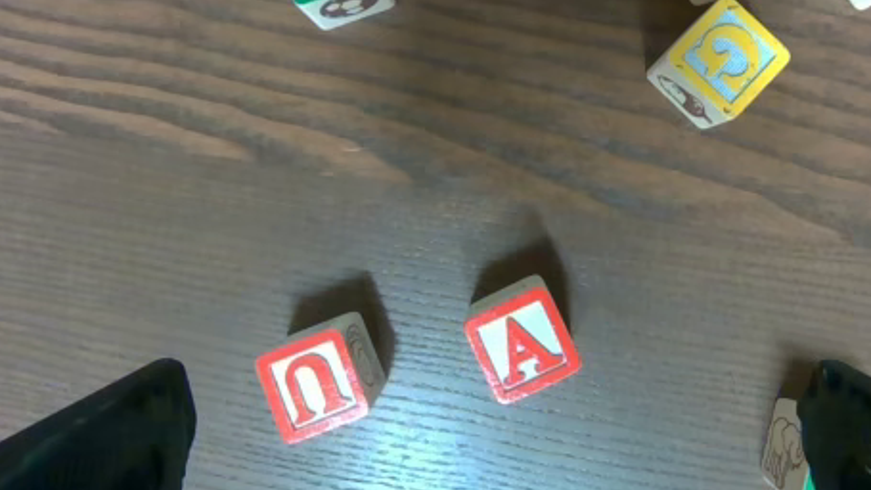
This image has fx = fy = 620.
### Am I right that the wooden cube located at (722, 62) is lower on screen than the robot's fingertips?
no

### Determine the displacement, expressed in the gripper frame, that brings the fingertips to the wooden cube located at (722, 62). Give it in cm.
right: 7.6 cm / up: 1.7 cm / forward: 12.6 cm

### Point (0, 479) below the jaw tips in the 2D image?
yes

